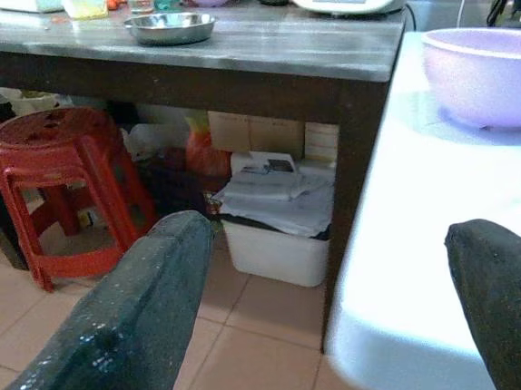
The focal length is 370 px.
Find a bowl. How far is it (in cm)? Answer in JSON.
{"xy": [146, 34], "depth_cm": 58.6}
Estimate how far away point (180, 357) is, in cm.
8.0
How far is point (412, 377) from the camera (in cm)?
14.2
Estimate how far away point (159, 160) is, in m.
1.368
